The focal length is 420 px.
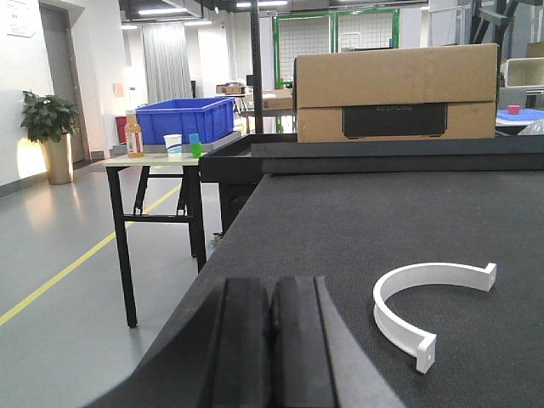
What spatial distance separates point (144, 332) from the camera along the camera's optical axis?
193.0cm

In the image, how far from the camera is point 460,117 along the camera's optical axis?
101.6cm

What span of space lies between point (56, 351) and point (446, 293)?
1.87 meters

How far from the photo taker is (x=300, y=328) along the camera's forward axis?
88mm

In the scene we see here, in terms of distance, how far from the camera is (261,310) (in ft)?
0.31

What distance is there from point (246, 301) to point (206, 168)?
149.5 cm

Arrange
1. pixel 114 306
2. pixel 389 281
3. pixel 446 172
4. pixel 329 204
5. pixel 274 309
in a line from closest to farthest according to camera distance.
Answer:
pixel 274 309 < pixel 389 281 < pixel 329 204 < pixel 446 172 < pixel 114 306

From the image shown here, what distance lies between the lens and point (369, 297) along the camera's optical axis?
0.48m

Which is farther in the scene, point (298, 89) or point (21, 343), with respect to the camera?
point (21, 343)

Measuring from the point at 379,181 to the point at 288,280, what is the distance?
89.6cm

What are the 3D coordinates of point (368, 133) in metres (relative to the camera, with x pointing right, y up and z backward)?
(0.275, 0.135, -1.082)

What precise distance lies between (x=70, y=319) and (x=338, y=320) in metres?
2.33

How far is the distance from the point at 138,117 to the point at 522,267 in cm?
159.0

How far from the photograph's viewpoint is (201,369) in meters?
0.07

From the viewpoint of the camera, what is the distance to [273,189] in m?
0.98

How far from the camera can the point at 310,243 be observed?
0.64m

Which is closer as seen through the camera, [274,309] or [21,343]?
[274,309]

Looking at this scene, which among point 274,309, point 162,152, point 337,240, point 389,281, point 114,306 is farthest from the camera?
point 114,306

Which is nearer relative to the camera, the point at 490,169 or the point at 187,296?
the point at 187,296

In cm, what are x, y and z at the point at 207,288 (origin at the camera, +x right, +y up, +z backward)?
(-6.6, -12.7, -52.1)

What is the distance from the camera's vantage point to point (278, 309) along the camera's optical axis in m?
0.10

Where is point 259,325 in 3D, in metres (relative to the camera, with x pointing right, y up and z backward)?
(0.000, -0.030, -0.090)

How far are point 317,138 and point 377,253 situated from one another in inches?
22.22
